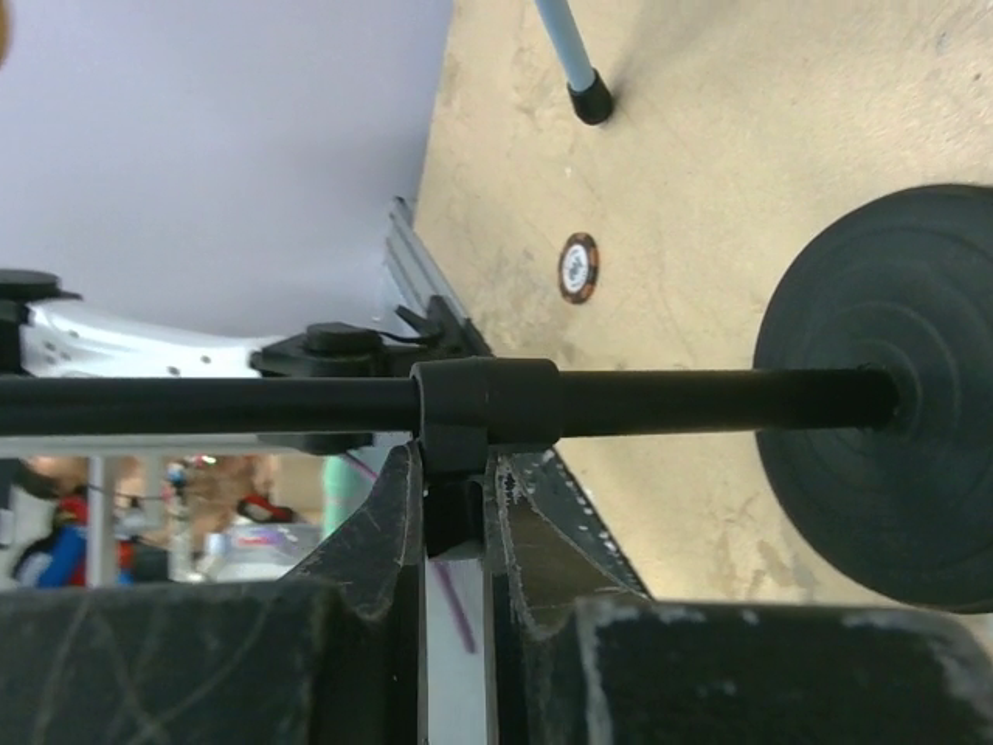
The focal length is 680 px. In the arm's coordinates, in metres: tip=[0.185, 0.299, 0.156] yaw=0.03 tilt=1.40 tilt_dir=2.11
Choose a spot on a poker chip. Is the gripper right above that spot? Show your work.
Poker chip: at (577, 259)
Going straight down, the gripper lands at: (877, 505)
Offset right in the picture ≈ -0.167 m
Offset up in the picture ≈ 0.141 m
Picture right, in the arm's axes = (cos(yaw), sin(yaw)) = (cos(0.03), sin(0.03)) = (1.000, 0.030)
Picture up, in the arm's axes = (-sin(yaw), cos(yaw)) = (-0.030, 1.000)
Move = offset right × picture right + offset up × picture up = -0.167 × (1.000, 0.030) + 0.141 × (-0.030, 1.000) = (-0.171, 0.136) m
Goal = tip + move = (0.185, 0.299) + (-0.171, 0.136) = (0.014, 0.435) m
Distance to move = √((-0.171)² + 0.136²) = 0.218 m
Lined up (within 0.02 m)? 0.218 ≥ 0.02, so no
